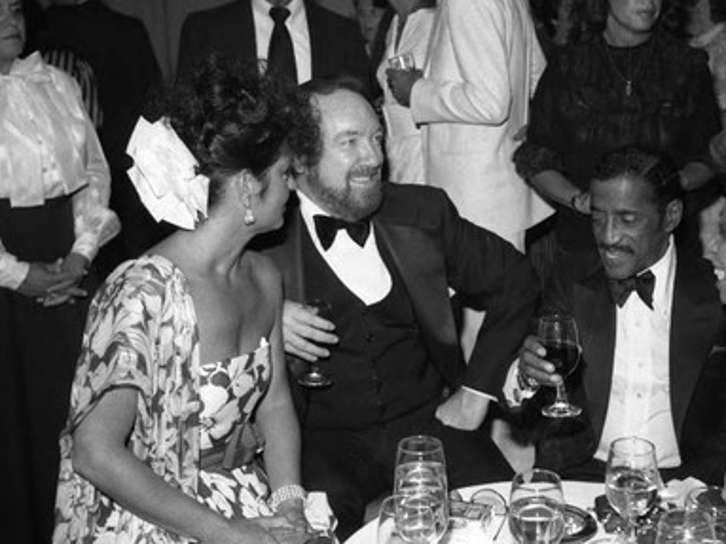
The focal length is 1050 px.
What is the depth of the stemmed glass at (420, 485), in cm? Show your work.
Opposite edges: (421, 434), (420, 543)
Real size ≈ 20.3 cm
Apparent size = √((421 - 420)² + (543 - 434)²) = 109 px
Distance = focal length × real size / apparent size = 1050 × 20.3 / 109 = 195.6 cm
